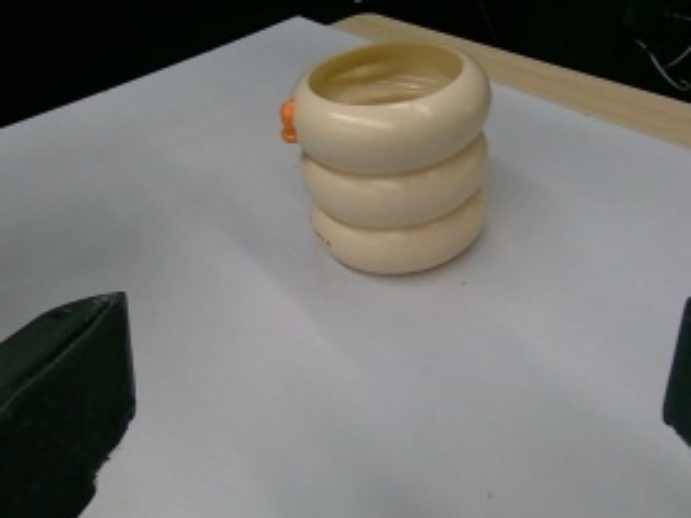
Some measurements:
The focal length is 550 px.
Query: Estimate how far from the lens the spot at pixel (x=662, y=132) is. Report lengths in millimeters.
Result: 410 millimetres.
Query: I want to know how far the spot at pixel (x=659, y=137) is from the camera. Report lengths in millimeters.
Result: 403 millimetres.
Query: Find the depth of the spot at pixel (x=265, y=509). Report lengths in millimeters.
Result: 216 millimetres.
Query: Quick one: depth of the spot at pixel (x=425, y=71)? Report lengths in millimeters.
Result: 304 millimetres.
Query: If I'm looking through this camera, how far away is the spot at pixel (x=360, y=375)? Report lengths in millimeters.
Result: 259 millimetres.
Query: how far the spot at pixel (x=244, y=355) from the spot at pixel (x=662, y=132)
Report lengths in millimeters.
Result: 348 millimetres.
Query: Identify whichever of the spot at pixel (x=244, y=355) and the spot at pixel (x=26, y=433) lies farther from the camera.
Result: The spot at pixel (x=244, y=355).
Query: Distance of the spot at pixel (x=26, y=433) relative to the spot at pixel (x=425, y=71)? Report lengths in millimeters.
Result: 283 millimetres.
